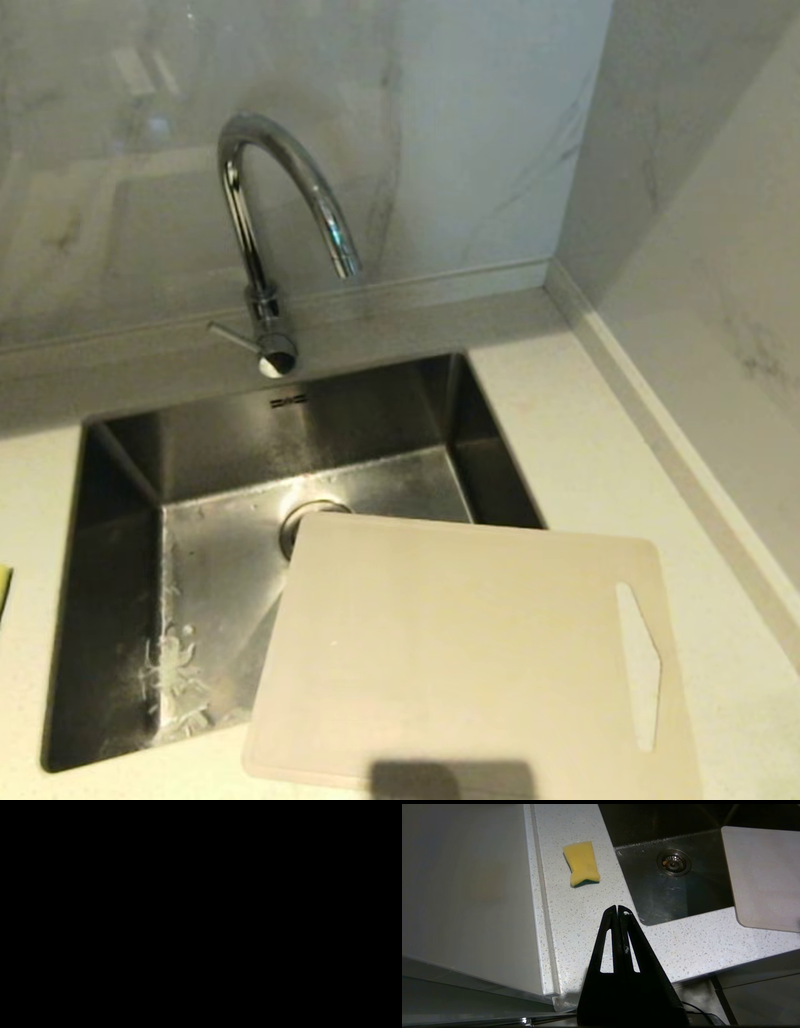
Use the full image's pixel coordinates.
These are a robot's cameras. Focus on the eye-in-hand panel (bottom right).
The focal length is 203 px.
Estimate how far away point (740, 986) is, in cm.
85.4
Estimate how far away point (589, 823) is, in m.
0.459
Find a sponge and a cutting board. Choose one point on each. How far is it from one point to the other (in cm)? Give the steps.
Sponge: at (581, 863), depth ≈ 38.7 cm
Cutting board: at (763, 875), depth ≈ 39.9 cm
Gap across the image ≈ 36.2 cm
Depth gap = 39.9 - 38.7 = 1.2 cm
Distance = √(gap across the image² + depth gap²) = √(36.2² + 1.2²) = 36.2 cm
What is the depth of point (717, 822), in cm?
72.6
